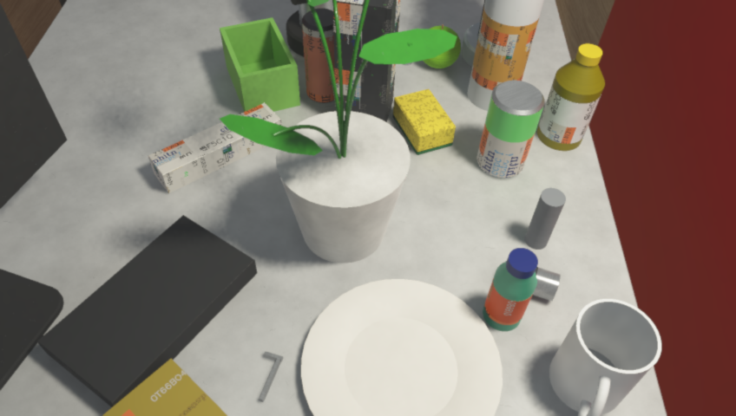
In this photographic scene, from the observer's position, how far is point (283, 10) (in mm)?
1081

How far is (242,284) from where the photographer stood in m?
0.708

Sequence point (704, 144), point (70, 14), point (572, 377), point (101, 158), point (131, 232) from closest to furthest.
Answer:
1. point (572, 377)
2. point (131, 232)
3. point (101, 158)
4. point (70, 14)
5. point (704, 144)

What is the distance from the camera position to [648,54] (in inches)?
57.70

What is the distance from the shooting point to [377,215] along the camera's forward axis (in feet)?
2.171

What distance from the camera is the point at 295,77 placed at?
0.879 metres

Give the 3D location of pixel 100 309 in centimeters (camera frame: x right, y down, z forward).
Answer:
(-28.9, 11.0, 65.7)

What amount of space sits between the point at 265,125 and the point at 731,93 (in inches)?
37.00

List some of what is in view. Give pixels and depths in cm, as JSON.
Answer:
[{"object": "sponge", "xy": [423, 121], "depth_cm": 84.9}, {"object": "box", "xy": [148, 309], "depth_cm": 65.9}, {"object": "plate", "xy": [400, 354], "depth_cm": 66.1}, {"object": "mug", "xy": [612, 345], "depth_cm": 64.7}]

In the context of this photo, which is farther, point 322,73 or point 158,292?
point 322,73

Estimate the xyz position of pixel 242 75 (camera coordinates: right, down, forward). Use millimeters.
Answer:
(-174, -184, 846)

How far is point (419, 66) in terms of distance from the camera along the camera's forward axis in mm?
990

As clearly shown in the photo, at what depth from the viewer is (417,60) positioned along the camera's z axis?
502 mm

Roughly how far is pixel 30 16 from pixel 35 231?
212.0 centimetres

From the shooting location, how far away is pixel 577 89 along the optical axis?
2.603 feet

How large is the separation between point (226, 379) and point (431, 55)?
0.392 metres

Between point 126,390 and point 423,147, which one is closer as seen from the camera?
point 126,390

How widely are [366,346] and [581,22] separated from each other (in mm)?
2282
